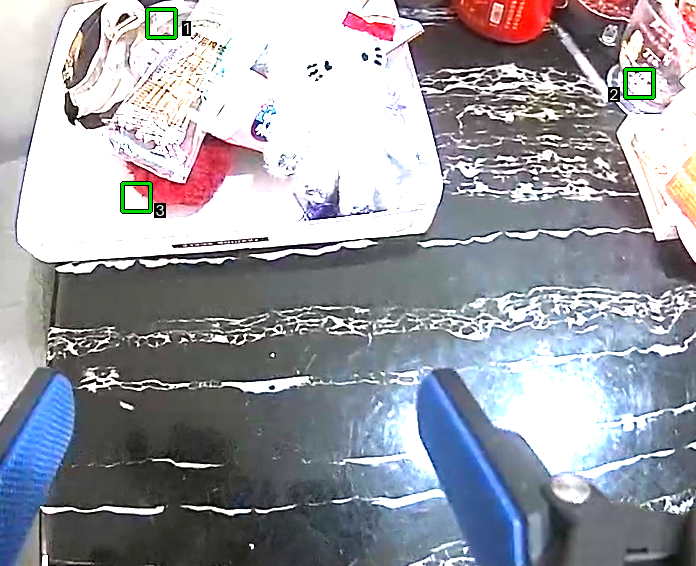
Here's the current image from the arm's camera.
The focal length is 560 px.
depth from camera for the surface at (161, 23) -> 0.355 m
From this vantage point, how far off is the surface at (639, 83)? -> 0.430 m
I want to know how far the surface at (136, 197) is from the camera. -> 0.414 m
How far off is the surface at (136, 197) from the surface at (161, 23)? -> 0.140 m
